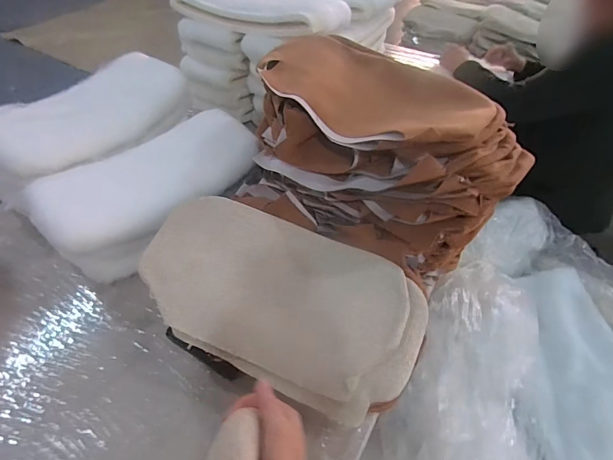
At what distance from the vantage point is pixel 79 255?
0.747 m

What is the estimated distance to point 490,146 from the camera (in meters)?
0.653

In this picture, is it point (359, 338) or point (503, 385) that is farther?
point (503, 385)

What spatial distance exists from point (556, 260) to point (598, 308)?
0.175 meters

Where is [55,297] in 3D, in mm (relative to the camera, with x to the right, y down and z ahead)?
(-514, 138, 786)

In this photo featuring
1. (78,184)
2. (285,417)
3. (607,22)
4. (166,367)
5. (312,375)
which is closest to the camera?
(285,417)

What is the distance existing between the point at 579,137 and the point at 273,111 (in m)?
0.922

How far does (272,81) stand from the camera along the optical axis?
69.9cm

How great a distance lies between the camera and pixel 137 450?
1.914 ft

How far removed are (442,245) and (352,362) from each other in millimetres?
319

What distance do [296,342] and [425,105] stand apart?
46.5 cm

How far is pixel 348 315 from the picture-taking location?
0.625m

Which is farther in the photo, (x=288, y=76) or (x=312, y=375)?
(x=288, y=76)

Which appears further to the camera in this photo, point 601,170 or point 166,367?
point 601,170

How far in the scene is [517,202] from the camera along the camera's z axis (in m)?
1.083

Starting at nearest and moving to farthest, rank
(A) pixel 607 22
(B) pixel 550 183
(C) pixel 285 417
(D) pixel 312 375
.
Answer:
(C) pixel 285 417
(D) pixel 312 375
(A) pixel 607 22
(B) pixel 550 183

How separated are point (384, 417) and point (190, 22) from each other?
1062 millimetres

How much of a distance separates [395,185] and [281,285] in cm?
26.0

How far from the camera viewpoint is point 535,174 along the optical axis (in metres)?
1.209

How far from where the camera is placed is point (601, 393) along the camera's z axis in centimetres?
84.6

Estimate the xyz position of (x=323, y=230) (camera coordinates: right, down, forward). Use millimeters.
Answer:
(36, 1, 809)

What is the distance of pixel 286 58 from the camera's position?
2.432 feet

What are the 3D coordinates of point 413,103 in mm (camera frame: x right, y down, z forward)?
(191, -226, 687)
